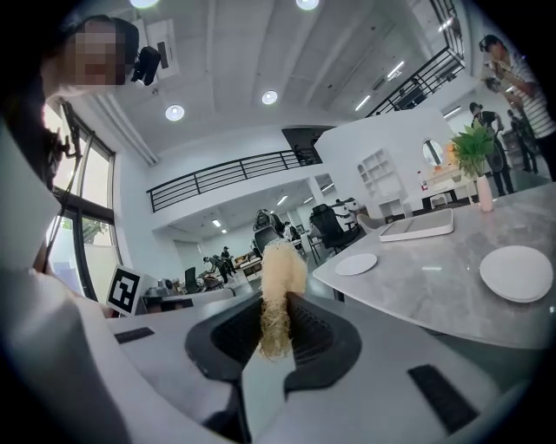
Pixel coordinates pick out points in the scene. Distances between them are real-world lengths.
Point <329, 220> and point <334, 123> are 20.2 ft apart.
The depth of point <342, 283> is 1.2 ft.
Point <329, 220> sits 8.0 ft from the camera.
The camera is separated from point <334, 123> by 17.7 ft.
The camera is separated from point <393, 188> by 8.7 ft.
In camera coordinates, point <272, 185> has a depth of 13.1 ft.
